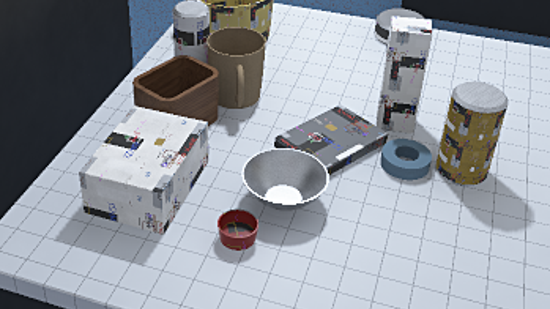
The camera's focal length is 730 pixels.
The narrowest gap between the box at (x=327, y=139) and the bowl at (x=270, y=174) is 0.019 meters.
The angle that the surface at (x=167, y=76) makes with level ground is 90°.
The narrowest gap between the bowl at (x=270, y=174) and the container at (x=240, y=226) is 0.018 meters.
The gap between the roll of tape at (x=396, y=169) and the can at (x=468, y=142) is 0.008 meters.
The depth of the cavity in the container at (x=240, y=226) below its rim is 0.017 meters.
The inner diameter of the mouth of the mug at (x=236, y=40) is 0.082 meters.
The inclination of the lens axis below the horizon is 38°.
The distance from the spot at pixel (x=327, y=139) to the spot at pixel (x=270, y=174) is 0.108 meters.
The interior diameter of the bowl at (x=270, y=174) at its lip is 0.102 meters.
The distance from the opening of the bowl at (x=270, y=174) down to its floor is 0.037 meters.
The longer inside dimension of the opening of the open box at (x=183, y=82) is 0.095 meters.
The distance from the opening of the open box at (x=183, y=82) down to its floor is 0.068 meters.
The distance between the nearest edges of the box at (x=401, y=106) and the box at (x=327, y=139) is 0.013 meters.
